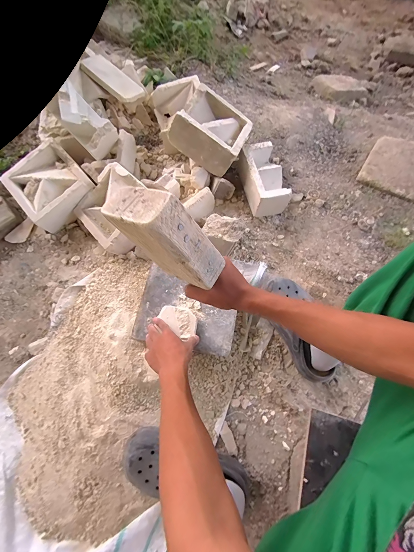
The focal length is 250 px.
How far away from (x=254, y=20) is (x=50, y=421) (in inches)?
80.86

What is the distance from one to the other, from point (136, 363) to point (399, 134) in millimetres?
1101

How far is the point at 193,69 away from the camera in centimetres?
96.9

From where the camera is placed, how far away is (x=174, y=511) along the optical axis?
0.230 metres

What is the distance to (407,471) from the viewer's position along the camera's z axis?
0.295m

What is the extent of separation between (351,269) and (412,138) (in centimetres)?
54.9

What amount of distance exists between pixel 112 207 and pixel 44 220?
0.542m

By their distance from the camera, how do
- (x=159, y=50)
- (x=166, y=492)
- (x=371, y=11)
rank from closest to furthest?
1. (x=166, y=492)
2. (x=159, y=50)
3. (x=371, y=11)

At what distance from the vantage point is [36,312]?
2.280 ft

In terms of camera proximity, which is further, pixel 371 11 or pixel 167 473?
pixel 371 11

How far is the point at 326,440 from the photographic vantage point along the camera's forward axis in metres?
0.466

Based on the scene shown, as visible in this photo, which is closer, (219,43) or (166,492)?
(166,492)

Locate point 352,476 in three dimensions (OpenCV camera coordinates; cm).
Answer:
(19.8, 27.2, 33.7)

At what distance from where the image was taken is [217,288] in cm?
37.5

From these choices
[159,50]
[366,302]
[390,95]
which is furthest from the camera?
[390,95]

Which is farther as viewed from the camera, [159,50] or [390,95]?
[390,95]

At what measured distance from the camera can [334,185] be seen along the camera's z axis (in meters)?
0.795

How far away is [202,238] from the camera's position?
0.301m

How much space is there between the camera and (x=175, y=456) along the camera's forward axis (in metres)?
0.274

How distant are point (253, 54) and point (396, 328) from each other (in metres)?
1.635

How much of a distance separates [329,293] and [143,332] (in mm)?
506

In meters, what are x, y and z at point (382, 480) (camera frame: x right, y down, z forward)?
(0.214, 0.250, 0.303)

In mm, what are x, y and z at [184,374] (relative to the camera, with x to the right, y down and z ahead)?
(-37, 164, 411)
